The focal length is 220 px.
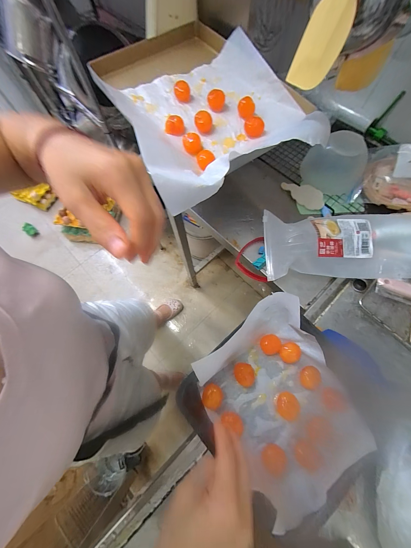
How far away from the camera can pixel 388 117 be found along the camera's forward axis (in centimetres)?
48.4

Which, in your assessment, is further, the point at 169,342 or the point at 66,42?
the point at 169,342

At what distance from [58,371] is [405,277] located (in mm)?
534

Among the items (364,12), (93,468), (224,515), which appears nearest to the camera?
(224,515)

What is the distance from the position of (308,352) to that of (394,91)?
0.57m

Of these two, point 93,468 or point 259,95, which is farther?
point 93,468

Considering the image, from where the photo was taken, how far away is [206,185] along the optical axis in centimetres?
28.1

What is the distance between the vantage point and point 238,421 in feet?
1.00

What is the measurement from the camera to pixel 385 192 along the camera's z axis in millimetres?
429

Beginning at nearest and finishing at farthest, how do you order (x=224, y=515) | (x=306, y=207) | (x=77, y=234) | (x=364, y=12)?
(x=224, y=515) < (x=364, y=12) < (x=306, y=207) < (x=77, y=234)

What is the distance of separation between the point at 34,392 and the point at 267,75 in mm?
559

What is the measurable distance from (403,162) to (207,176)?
14.92 inches

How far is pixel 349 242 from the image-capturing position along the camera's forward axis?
39.3 centimetres

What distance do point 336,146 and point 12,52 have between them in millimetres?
1001

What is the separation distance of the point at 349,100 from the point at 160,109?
439 mm

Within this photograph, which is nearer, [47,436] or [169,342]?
[47,436]

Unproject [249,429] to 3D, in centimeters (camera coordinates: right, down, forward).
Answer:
(6.6, 23.1, 32.3)

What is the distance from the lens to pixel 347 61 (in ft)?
1.03

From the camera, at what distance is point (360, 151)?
40.5 cm

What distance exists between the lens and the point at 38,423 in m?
0.18

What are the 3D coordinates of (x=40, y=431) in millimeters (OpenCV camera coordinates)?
(-142, 135, 187)

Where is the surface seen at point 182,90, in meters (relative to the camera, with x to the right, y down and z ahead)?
(-0.041, -0.327, 0.387)

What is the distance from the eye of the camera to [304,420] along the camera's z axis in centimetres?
32.4
